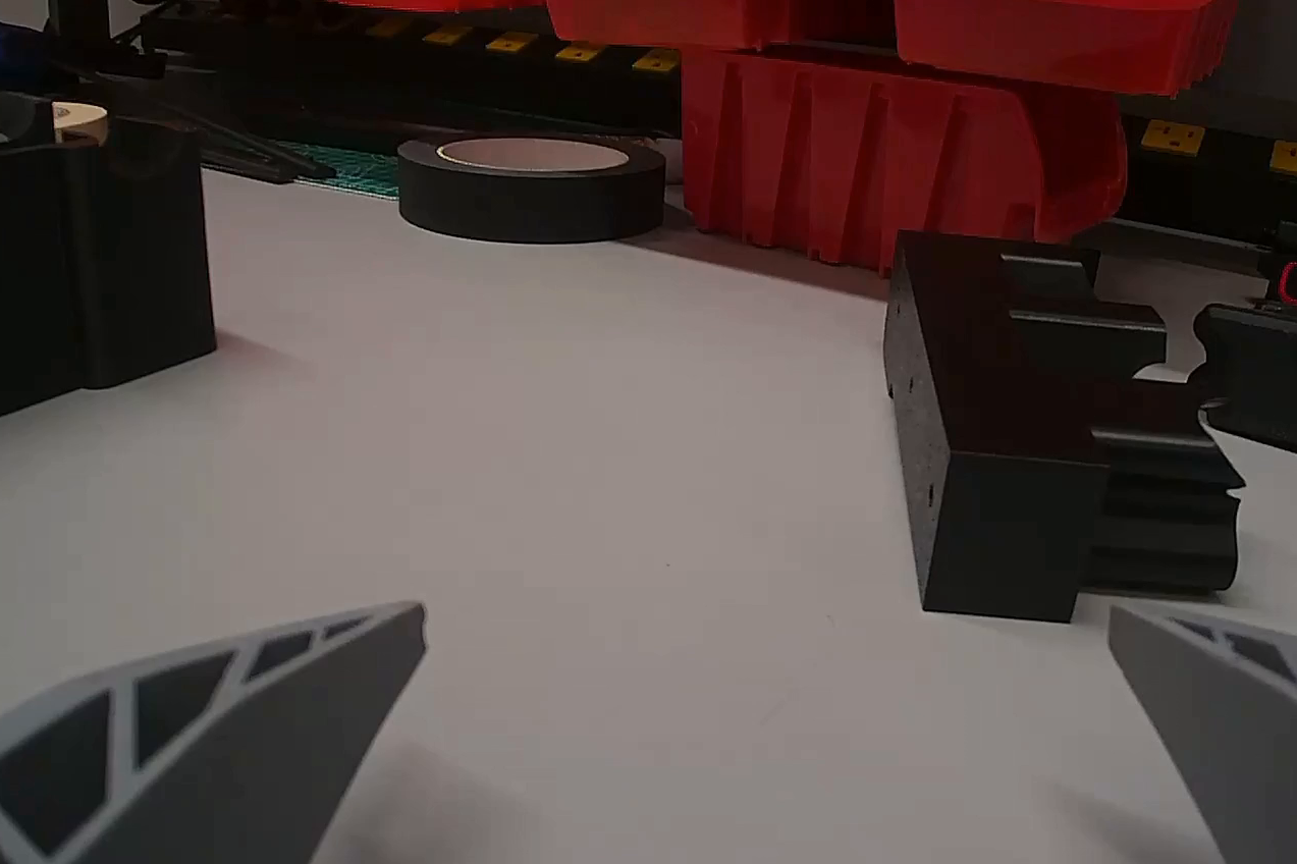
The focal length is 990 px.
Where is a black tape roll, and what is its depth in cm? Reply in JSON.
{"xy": [481, 186], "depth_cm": 36.6}
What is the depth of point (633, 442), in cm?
22.3
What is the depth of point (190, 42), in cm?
71.5
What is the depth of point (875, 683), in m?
0.151
